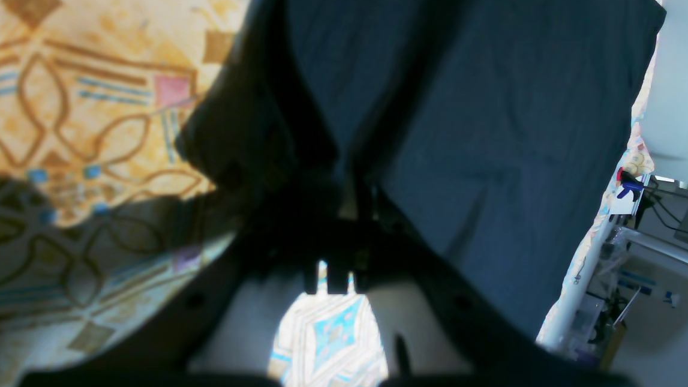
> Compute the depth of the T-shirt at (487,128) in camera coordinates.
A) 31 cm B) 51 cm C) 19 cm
C
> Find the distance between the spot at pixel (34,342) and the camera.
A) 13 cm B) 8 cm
B
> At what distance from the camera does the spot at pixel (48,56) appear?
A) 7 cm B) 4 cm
A
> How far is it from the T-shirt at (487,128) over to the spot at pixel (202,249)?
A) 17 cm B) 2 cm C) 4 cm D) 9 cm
A
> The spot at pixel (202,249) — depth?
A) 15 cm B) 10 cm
B
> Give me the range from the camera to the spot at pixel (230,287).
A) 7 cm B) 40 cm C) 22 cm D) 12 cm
A
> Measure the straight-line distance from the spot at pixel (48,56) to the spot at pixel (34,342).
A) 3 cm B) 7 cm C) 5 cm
B
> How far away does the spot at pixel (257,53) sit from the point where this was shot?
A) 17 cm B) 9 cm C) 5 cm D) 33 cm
B
